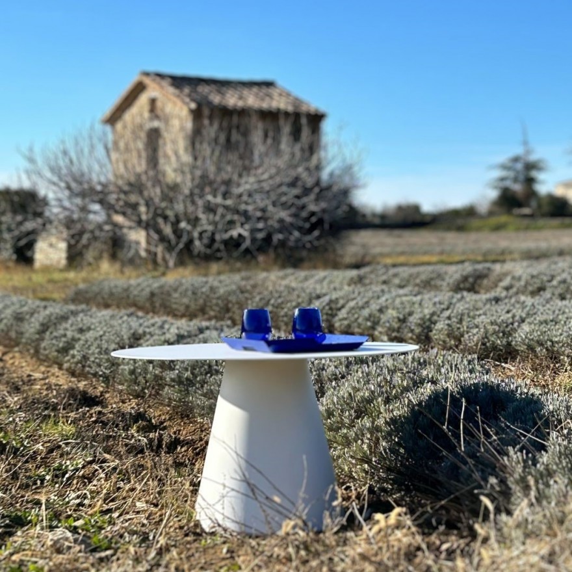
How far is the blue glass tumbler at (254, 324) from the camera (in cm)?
300.0
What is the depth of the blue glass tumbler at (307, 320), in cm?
297.7
